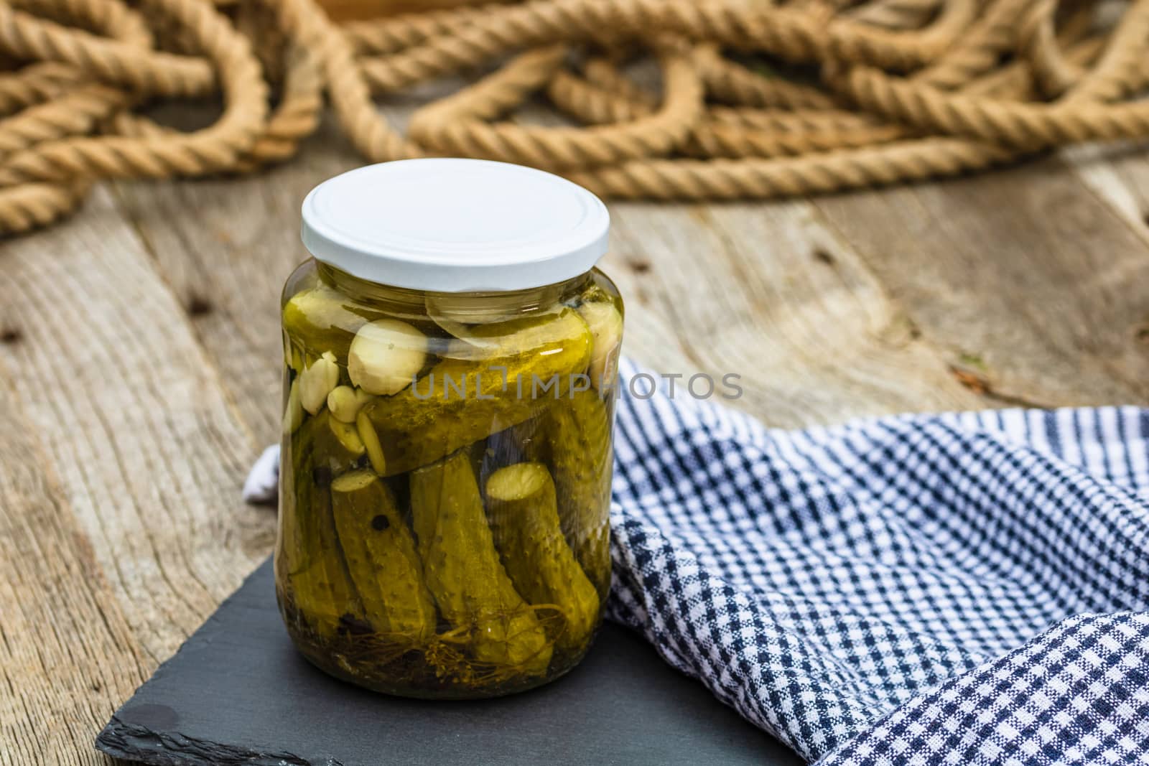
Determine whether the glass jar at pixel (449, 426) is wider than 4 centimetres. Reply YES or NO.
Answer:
YES
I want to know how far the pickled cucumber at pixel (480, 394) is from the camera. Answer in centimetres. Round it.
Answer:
49 centimetres
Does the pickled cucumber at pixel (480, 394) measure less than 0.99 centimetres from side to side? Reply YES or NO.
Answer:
NO
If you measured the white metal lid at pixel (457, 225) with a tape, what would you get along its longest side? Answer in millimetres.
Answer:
81 millimetres
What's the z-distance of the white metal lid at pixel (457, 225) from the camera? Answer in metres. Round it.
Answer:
0.49 metres
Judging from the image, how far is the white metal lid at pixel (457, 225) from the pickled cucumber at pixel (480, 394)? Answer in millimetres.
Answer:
46 millimetres
